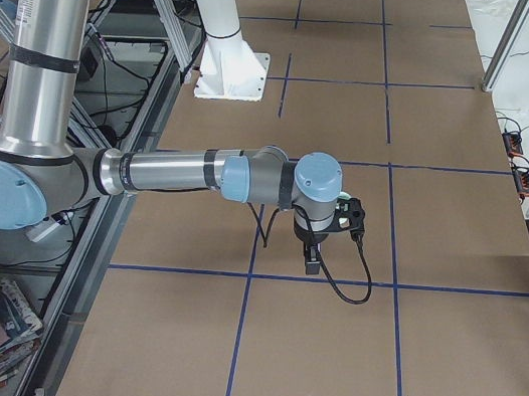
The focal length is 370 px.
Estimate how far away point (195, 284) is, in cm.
100.7
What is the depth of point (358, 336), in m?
0.934
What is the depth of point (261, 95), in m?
1.419
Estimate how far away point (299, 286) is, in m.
1.009
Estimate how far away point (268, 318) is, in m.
0.959
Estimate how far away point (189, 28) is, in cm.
134.0
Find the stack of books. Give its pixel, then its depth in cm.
(20, 327), 152.3 cm
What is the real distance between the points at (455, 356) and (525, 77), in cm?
127.8
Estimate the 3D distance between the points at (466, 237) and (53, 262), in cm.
186.9
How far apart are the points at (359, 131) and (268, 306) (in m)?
0.668
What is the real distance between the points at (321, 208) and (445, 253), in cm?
59.7
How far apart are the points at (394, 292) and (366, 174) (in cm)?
39.0
